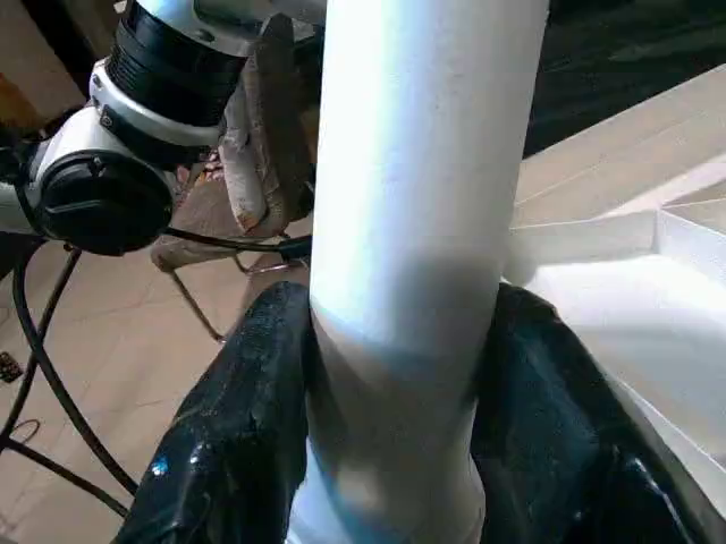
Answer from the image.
<question>In three-dimensional space, how far apart are pixel (571, 417) and the tube at (408, 227) in centimeters? Roughly is fine.</question>
<answer>4</answer>
<question>In three-dimensional space, how far apart are pixel (478, 30) and pixel (377, 196) in centimeters? Roughly is fine.</question>
<answer>3</answer>
<question>In three-dimensional space, how far apart are pixel (394, 427) and pixel (360, 187) in centimeters? Roughly is fine.</question>
<answer>5</answer>
